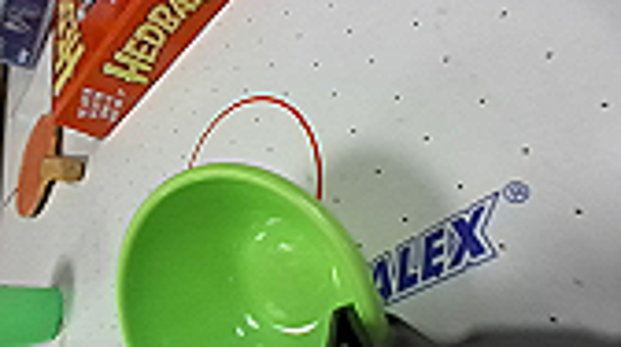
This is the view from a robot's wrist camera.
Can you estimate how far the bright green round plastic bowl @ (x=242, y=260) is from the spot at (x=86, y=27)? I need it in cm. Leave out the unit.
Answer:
27.1
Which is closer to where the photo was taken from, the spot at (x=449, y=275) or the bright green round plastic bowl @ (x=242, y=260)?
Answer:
spot at (x=449, y=275)
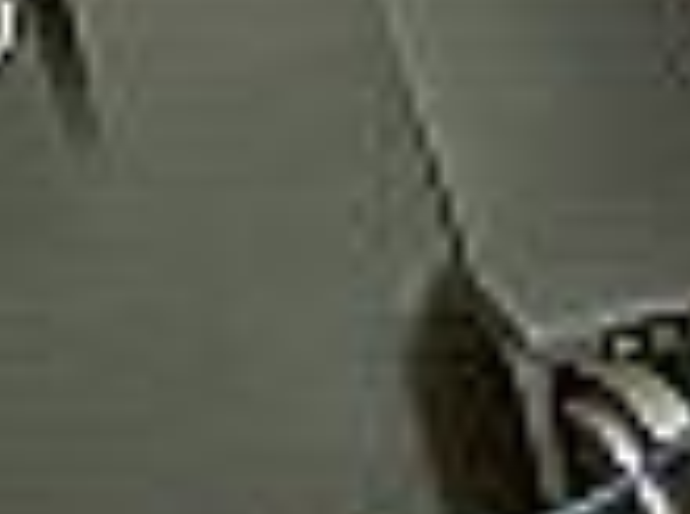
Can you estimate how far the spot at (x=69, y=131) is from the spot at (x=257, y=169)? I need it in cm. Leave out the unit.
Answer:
7.1
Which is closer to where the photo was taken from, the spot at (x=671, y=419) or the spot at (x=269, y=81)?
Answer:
spot at (x=671, y=419)
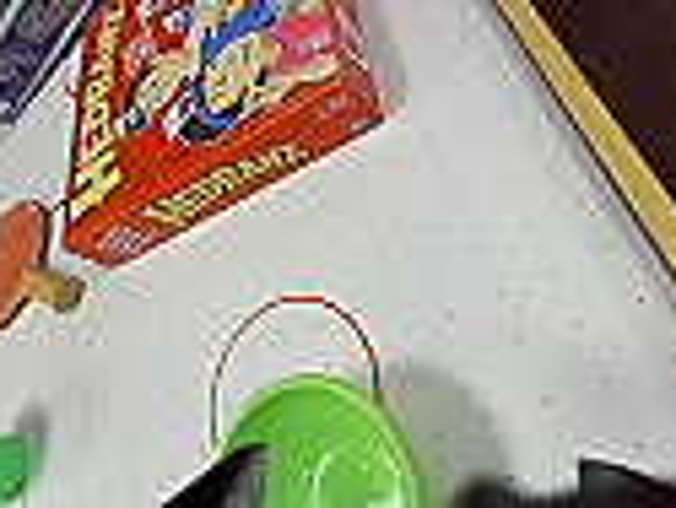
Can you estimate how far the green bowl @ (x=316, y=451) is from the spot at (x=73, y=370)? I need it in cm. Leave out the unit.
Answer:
27.4
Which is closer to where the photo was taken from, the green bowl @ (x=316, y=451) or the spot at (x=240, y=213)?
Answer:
green bowl @ (x=316, y=451)
